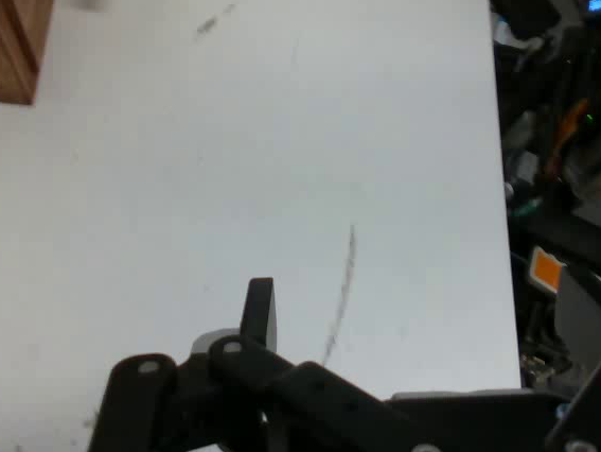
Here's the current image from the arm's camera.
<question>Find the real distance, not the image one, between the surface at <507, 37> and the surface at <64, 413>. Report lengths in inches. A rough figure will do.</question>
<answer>It's about 42 in.</answer>
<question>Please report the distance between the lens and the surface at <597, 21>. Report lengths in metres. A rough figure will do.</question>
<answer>Its depth is about 0.88 m.</answer>
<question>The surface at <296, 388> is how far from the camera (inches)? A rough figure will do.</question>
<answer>Roughly 4 in from the viewpoint.</answer>
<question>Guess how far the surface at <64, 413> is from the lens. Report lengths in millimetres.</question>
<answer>Estimated at 381 mm.</answer>
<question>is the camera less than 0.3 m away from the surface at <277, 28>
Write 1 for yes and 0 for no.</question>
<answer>0</answer>
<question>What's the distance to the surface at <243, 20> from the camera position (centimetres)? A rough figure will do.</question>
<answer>Estimated at 51 cm.</answer>
